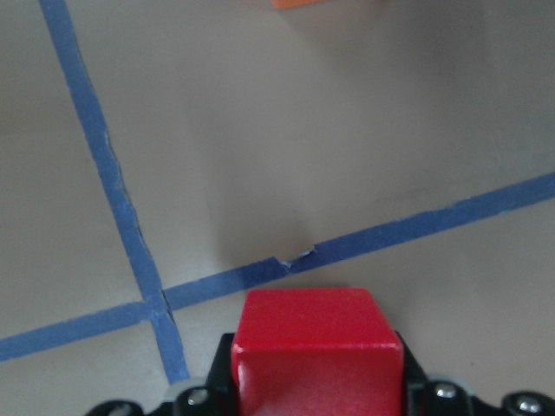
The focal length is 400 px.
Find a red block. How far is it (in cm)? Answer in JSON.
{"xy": [316, 351], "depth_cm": 11.5}
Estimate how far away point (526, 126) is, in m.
0.158
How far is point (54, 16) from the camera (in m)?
0.157
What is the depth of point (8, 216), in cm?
16.7
